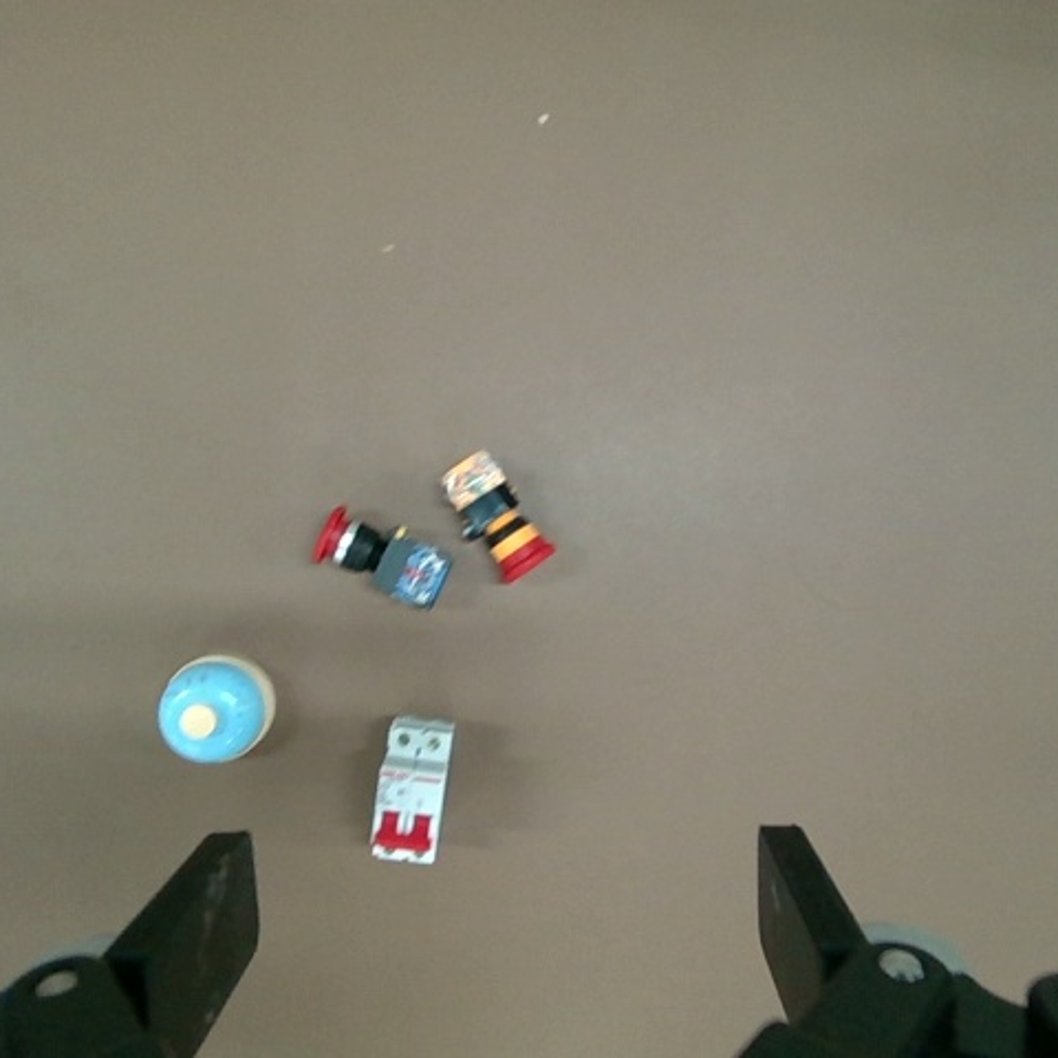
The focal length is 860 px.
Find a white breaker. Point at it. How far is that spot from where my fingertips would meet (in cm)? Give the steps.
Where the fingertips would meet: at (506, 842), depth ≈ 16.4 cm
White breaker: at (408, 810), depth ≈ 46.7 cm
Ahead = object depth - fingertip depth = 46.7 - 16.4 = 30.3 cm
Right of the fingertips ≈ -7.3 cm
Down from the fingertips ≈ 9.3 cm
Straight-line distance = sqrt(ahead^2 + right^2 + down^2) = sqrt(30.3^2 + (-7.3)^2 + 9.3^2) = 32.5 cm
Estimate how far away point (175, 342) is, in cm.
51.7
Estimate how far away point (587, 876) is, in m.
0.538
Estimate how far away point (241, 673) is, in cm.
50.0
